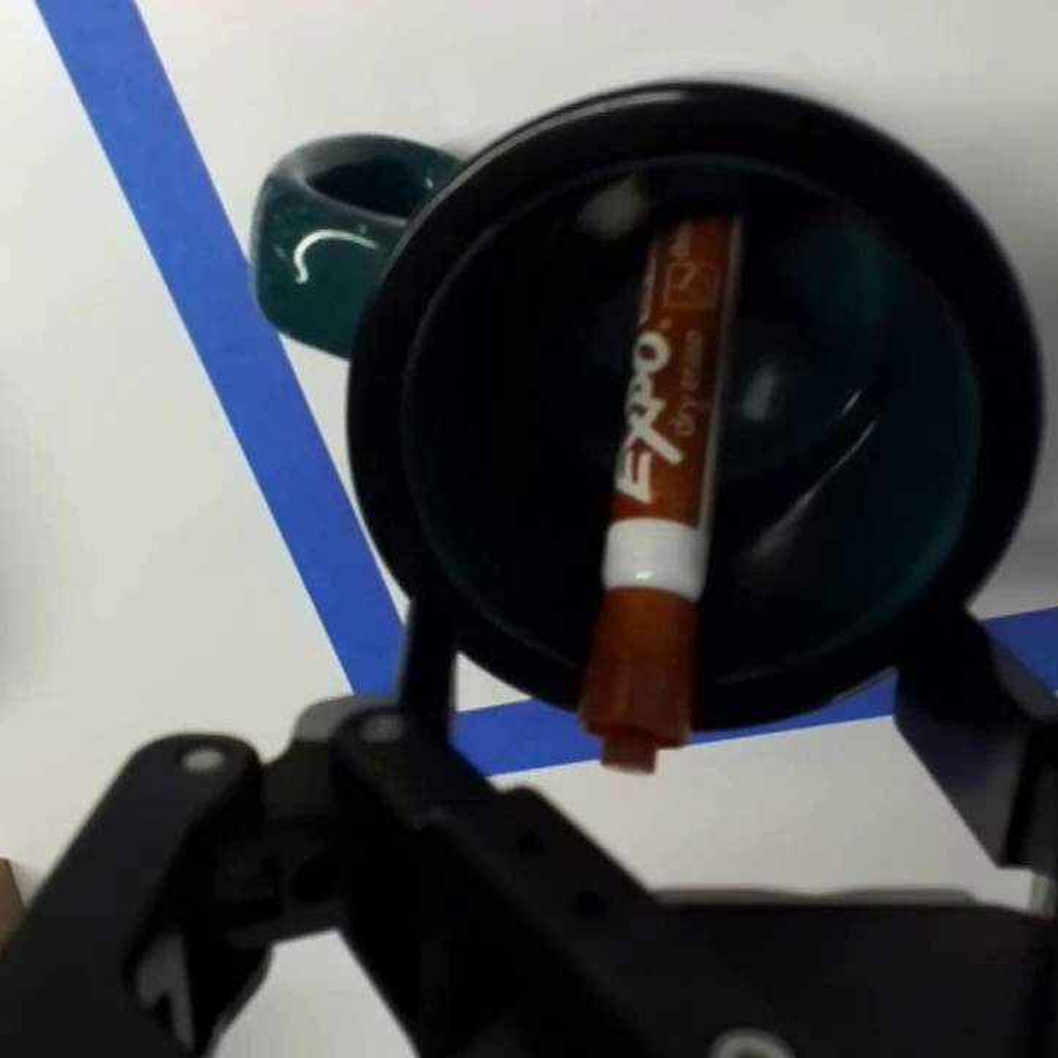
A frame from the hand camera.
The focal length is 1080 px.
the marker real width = 1.7 cm
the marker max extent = 9.7 cm
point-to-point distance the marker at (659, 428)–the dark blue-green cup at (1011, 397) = 5.4 cm
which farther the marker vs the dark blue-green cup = the marker
